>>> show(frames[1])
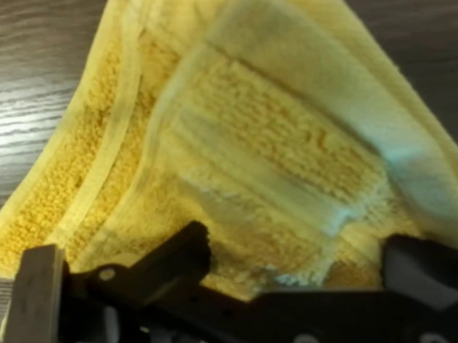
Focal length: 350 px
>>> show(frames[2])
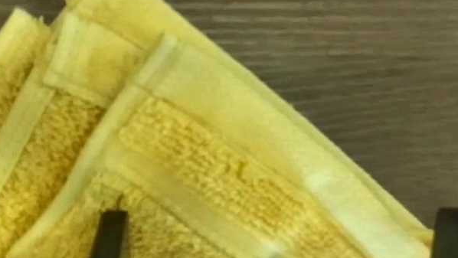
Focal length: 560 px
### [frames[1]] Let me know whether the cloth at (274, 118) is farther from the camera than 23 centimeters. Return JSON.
{"result": false}

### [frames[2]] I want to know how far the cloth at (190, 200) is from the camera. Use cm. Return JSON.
{"result_cm": 15.3}

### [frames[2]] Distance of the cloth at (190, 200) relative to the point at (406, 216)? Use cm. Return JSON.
{"result_cm": 7.0}

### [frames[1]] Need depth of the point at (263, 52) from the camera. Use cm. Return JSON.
{"result_cm": 11.3}

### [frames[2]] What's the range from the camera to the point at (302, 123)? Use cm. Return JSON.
{"result_cm": 16.0}

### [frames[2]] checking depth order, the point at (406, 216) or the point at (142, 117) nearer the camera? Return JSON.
{"result": "point at (142, 117)"}

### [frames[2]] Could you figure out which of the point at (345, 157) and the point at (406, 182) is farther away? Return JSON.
{"result": "point at (406, 182)"}

